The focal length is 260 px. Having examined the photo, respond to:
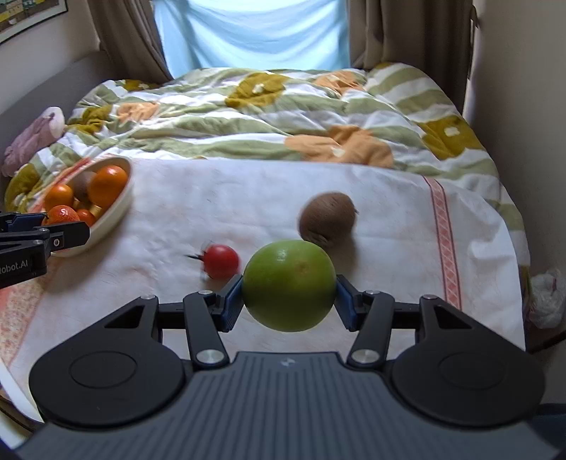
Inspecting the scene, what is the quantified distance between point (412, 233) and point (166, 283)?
25.0cm

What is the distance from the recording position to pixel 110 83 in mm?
1114

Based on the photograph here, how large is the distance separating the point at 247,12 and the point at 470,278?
1572mm

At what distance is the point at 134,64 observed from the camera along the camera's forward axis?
126.1cm

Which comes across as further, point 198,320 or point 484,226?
point 484,226

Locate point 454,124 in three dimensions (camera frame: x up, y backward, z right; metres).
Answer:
(0.293, -0.668, 0.528)

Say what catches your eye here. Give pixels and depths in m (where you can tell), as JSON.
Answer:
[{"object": "cherry tomato", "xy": [221, 261], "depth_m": 0.221}, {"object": "green apple", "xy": [289, 285], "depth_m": 0.112}, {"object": "plush toy", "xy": [35, 136]}, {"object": "loose kiwi", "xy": [327, 218], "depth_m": 0.222}]

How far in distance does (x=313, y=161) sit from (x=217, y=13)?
4.118ft

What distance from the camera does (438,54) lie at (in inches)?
35.99

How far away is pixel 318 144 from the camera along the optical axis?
66.4 centimetres

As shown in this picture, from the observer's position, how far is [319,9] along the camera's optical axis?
106.1 centimetres

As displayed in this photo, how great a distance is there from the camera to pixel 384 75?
90.6 centimetres

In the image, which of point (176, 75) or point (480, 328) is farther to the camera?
point (176, 75)

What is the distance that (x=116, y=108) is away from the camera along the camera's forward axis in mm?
967

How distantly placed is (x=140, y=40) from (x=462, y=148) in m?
1.69

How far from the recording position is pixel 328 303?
0.386 ft

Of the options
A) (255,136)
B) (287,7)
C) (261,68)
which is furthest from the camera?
(261,68)

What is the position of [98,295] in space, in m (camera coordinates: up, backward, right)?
(-0.085, -0.223, -0.203)
